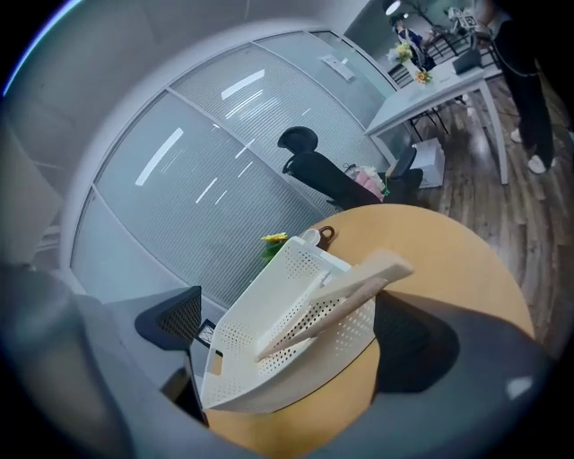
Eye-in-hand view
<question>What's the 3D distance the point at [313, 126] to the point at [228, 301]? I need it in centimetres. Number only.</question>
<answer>154.7</answer>
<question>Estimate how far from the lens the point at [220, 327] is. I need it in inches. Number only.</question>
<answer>11.8</answer>
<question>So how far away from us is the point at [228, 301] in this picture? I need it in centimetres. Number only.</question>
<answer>89.5</answer>
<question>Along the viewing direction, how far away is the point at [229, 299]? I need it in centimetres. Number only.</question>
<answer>89.6</answer>
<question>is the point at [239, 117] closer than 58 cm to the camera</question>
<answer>No.</answer>
